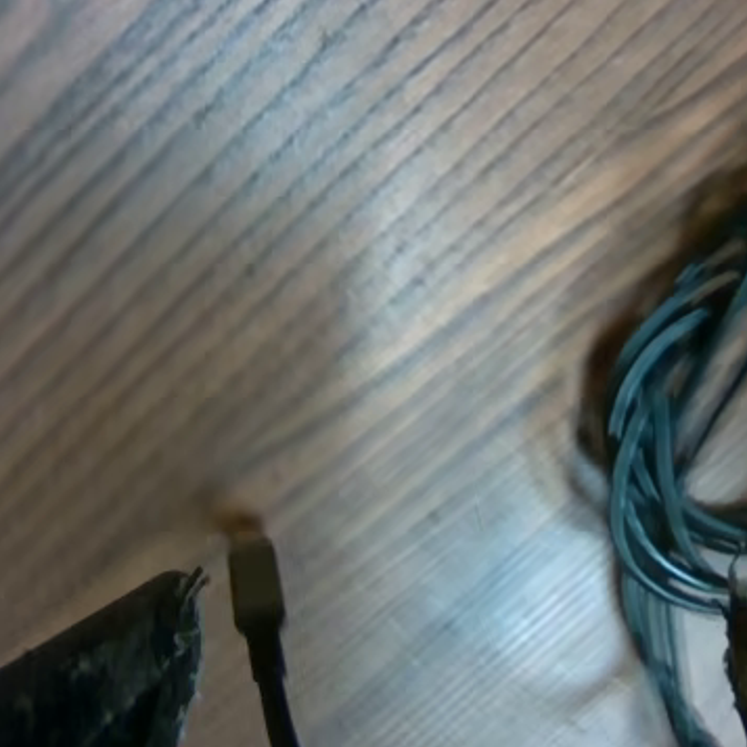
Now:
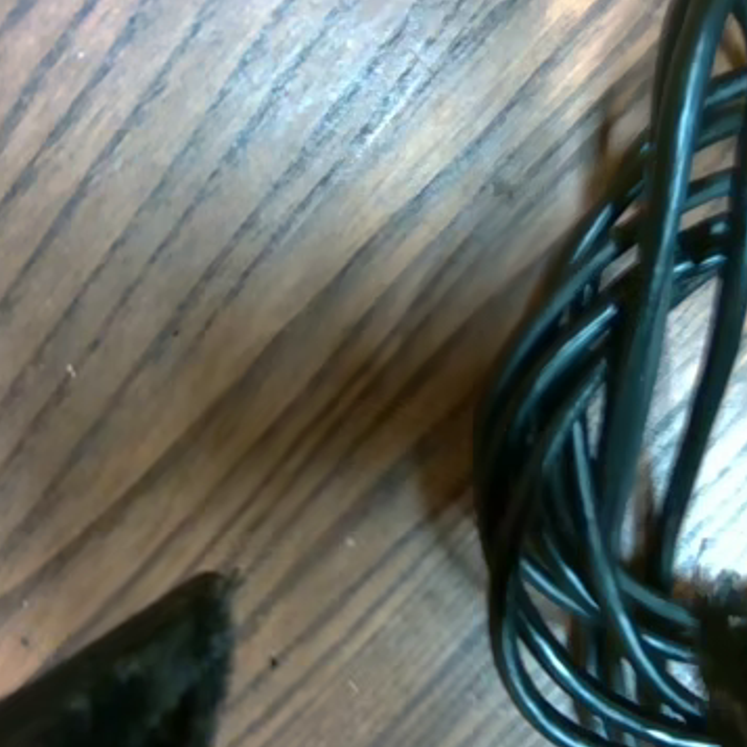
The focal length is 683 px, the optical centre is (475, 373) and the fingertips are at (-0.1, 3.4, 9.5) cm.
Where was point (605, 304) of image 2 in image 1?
[702, 308]
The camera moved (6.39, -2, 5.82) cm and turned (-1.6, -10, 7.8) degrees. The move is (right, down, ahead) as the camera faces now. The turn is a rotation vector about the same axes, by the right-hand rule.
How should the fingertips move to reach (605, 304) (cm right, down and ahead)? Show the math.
In image 1: (702, 308)
Lens distortion: small
Without the rotation = (702, 308) rotated by (1.6, 10, -7.8) degrees = (831, 242)
Disparity in x = 831 - 605 = 226 px
Pixels from centre = 831 - 475 = 356 px
Depth = (focal length · move right - pixels from centre · move ahead) / disparity = (683 · 6.39 - 356 · 5.82) / 226 = (4364.37 - 2071.92) / 226 = 2292.45 / 226 = 10.1 cm
Right of the camera = (x - centre x) · depth / focal length = (605 - 475) · 10.1 / 683 = 1.9 cm
Down from the camera = (y - centre y) · depth / focal length = (304 - 373) · 10.1 / 683 = -1.0 cm
From the fingertips = (right, down, depth) - fingertips = (1.9, -1.0, 10.1) - (-0.1, 3.4, 9.5) = (2.0, -4.4, 0.6) cm
Between the fingers? no
